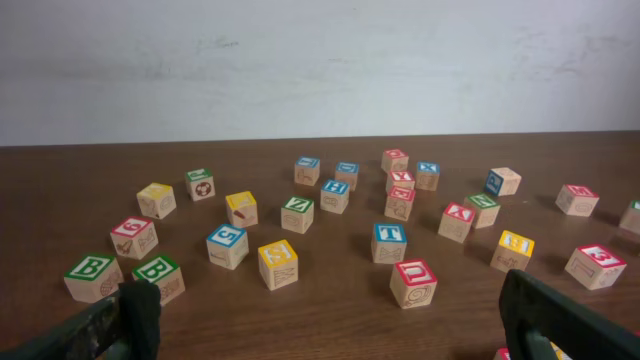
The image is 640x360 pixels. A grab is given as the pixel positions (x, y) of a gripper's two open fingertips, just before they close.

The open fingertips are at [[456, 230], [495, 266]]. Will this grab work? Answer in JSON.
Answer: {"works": false, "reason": "finger_hits_object"}

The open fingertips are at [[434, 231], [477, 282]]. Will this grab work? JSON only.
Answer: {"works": false, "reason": "finger_hits_object"}

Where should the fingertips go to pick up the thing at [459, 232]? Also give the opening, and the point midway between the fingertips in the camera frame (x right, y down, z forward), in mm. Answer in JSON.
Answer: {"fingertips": [[433, 220], [477, 237]], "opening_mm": 52, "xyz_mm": [163, 58, 391]}

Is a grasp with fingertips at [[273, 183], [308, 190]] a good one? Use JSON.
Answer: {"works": false, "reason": "misses"}

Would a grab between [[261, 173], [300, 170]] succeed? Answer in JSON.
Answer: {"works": false, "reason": "finger_hits_object"}

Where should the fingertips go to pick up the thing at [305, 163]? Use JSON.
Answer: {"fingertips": [[291, 172], [324, 180]]}

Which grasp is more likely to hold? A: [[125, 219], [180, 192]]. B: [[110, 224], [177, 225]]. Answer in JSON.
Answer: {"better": "A", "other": "misses"}

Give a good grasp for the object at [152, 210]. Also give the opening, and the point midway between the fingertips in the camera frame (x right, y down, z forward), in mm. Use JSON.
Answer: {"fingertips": [[138, 224], [175, 191]], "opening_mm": 74, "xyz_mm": [-205, 33, 408]}

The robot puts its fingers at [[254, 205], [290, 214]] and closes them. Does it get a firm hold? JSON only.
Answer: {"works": false, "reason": "finger_hits_object"}

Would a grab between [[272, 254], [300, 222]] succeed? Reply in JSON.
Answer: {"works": false, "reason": "finger_hits_object"}

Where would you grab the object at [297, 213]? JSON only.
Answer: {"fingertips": [[277, 211], [324, 225]]}

